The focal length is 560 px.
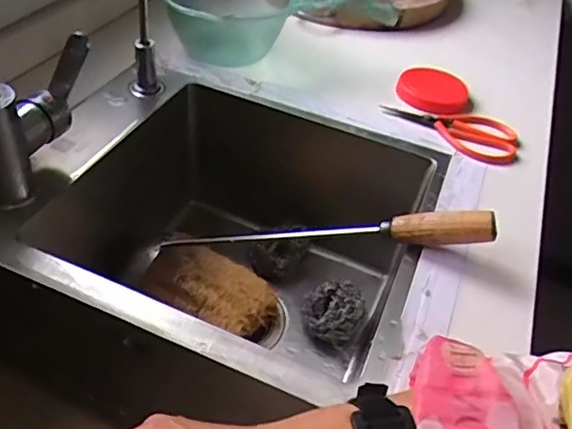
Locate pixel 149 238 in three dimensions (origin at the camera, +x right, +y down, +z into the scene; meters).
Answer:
(-0.196, 0.035, 0.802)

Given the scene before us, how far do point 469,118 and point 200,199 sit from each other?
36.7 centimetres

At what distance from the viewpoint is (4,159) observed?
466mm

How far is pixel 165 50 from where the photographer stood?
711 millimetres

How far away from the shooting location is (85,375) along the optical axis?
0.530 m

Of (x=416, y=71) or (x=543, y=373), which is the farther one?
(x=416, y=71)

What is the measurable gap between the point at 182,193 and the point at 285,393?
441 mm

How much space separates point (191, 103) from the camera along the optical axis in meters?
0.702

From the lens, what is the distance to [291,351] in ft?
2.118

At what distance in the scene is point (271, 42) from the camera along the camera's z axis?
0.728m

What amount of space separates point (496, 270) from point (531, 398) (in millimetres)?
184

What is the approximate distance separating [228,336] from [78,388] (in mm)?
212

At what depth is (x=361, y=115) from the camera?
26.10 inches

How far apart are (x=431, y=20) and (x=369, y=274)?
16.87 inches

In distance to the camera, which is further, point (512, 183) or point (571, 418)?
point (512, 183)

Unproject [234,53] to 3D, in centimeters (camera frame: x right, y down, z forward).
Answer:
(-6.8, -21.3, 73.9)

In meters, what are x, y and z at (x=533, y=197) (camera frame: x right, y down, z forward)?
(0.295, -0.021, 0.676)

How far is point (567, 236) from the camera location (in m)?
1.453

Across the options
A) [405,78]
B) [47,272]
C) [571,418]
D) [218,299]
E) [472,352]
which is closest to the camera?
[571,418]

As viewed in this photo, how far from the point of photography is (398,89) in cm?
73.0

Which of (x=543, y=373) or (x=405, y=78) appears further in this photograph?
(x=405, y=78)

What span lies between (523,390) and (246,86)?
475 mm

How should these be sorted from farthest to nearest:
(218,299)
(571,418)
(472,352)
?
(218,299)
(472,352)
(571,418)
